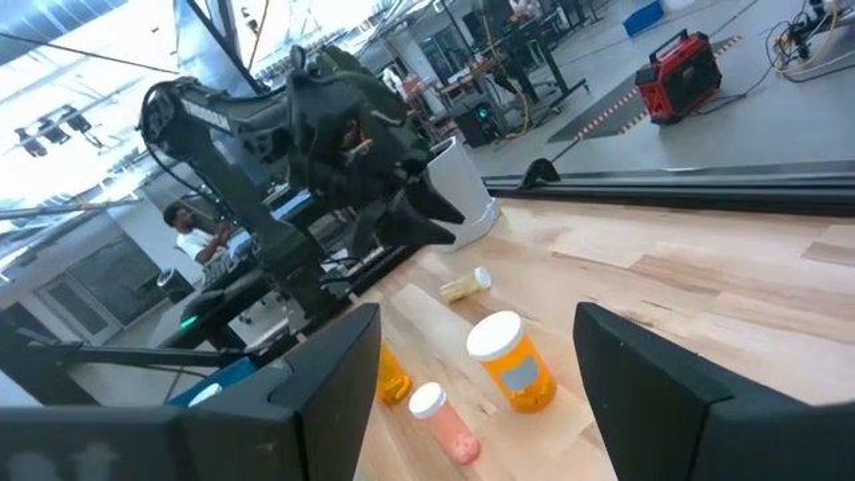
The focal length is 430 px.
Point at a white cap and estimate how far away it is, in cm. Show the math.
Location: (494, 338)
Opposite edges: (468, 349), (522, 322)
Apparent span = sqrt((522 - 468)**2 + (349 - 322)**2) = 60 px
Real span ~ 4.4 cm
Depth = focal length * real span / apparent span = 430 * 4.4 / 60 = 31.5 cm
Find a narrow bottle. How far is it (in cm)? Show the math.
Location: (432, 408)
Opposite edges: (417, 389), (475, 457)
Apparent span = sqrt((475 - 417)**2 + (457 - 389)**2) = 89 px
Real span ~ 6.7 cm
Depth = focal length * real span / apparent span = 430 * 6.7 / 89 = 32.4 cm
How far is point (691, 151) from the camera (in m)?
2.446
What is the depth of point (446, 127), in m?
5.203
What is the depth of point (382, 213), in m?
0.438
